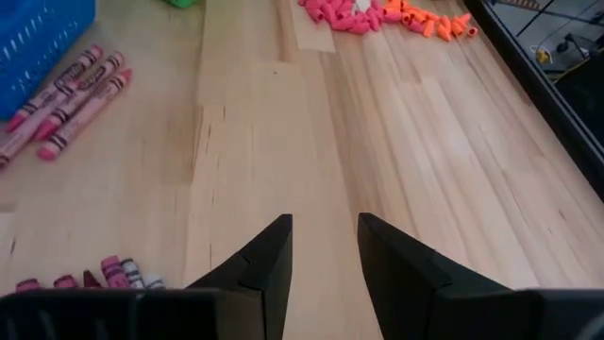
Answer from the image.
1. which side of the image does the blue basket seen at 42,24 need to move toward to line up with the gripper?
right
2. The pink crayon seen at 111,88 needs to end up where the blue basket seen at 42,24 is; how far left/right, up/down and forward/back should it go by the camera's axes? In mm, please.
left 28mm, up 34mm, back 27mm
